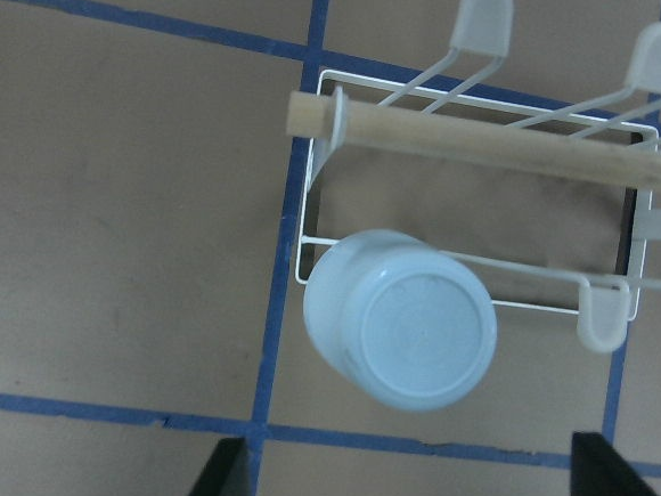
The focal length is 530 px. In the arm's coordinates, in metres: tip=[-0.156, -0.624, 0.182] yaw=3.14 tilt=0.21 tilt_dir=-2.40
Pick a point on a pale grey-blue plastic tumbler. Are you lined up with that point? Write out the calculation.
Pale grey-blue plastic tumbler: at (402, 319)
Where the gripper would land: (344, 358)
Offset right in the picture ≈ 0.006 m
Offset up in the picture ≈ 0.036 m
Picture right, in the arm's axes = (cos(yaw), sin(yaw)) = (cos(3.14), sin(3.14)) = (-1.000, 0.002)
Picture up, in the arm's axes = (-sin(yaw), cos(yaw)) = (-0.002, -1.000)
Move = offset right * picture right + offset up * picture up = 0.006 * (-1.000, 0.002) + 0.036 * (-0.002, -1.000) = (-0.006, -0.036) m
Target = tip + move = (-0.156, -0.624) + (-0.006, -0.036) = (-0.162, -0.660) m
Distance to move = sqrt((-0.006)^2 + (-0.036)^2) = 0.036 m
Lined up (within 0.02 m)? 0.036 >= 0.02, so no
